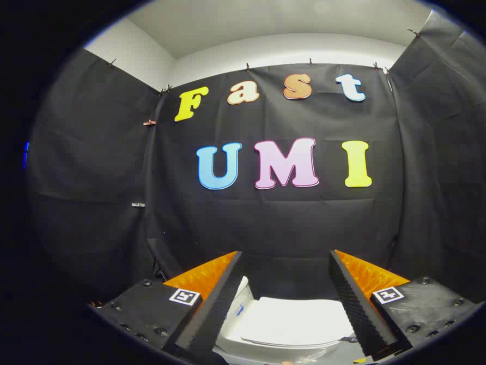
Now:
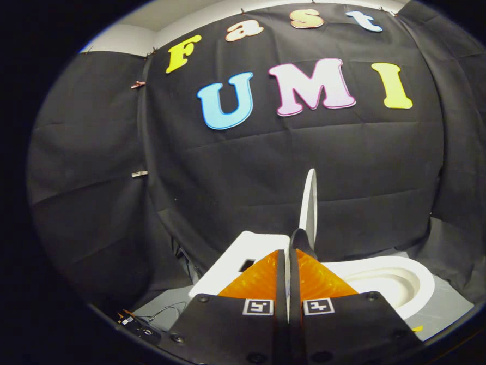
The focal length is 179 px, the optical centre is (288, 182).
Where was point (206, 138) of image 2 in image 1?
[197, 192]
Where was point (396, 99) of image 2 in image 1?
[357, 177]
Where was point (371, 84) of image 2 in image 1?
[337, 164]
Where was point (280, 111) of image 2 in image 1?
[257, 184]
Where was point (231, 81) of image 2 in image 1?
[224, 148]
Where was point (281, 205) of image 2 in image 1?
[247, 255]
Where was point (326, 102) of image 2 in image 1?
[294, 181]
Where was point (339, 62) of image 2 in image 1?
[312, 142]
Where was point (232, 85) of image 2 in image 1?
[224, 152]
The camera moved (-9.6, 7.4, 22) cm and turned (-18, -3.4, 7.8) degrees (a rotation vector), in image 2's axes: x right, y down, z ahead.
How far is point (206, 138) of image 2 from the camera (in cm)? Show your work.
Match in image 1: (197, 192)
Lens distortion: too large to triangulate
Depth by eye ≈ 78.9 cm
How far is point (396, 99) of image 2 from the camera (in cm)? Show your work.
Match in image 1: (357, 177)
Lens distortion: too large to triangulate
Depth by eye ≈ 64.7 cm
